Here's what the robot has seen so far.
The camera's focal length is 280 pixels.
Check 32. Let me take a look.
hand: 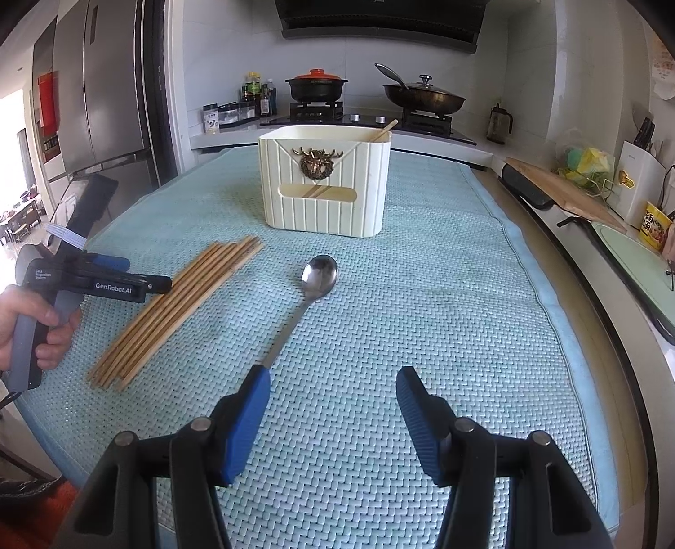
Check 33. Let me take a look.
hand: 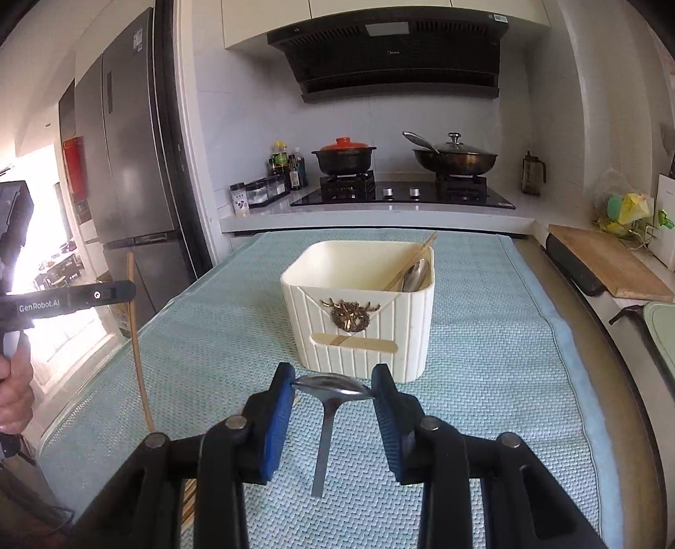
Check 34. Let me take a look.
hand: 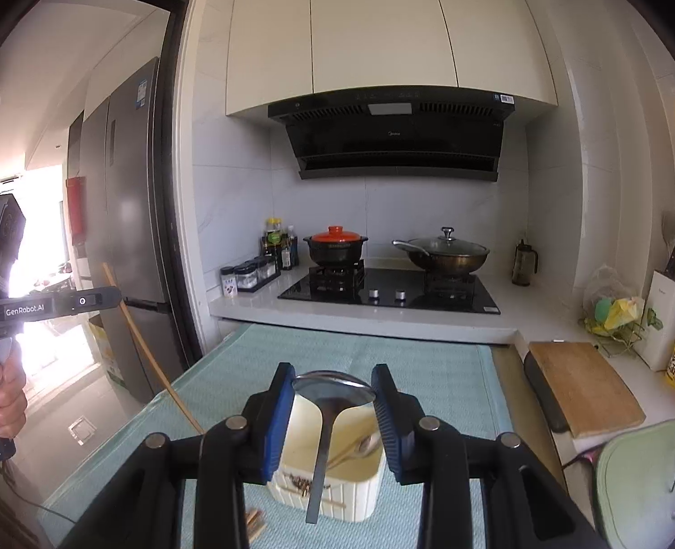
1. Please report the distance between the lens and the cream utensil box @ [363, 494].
about 23.7 centimetres
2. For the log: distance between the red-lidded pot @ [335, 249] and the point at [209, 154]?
about 60.0 centimetres
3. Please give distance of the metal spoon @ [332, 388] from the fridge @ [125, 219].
about 122.9 centimetres
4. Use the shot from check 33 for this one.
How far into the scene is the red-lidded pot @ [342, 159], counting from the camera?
about 95.1 centimetres
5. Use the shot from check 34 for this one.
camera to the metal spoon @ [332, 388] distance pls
about 11.4 centimetres
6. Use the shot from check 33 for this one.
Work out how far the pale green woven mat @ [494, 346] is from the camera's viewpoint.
about 32.8 centimetres
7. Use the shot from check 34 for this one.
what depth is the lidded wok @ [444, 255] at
about 83.4 centimetres
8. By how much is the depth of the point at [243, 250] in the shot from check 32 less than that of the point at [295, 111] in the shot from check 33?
88.4 centimetres
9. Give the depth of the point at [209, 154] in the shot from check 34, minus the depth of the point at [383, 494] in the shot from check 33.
69.5 centimetres
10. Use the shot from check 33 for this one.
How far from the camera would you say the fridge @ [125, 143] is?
about 81.6 centimetres
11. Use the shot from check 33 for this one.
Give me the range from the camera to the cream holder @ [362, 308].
about 26.0 centimetres
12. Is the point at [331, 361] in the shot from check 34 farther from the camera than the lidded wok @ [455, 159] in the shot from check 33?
no
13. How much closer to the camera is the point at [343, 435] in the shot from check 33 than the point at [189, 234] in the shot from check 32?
11.9 centimetres
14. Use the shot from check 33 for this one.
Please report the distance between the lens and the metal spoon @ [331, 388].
about 11.2 centimetres
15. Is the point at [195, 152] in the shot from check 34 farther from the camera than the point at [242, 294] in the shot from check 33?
yes
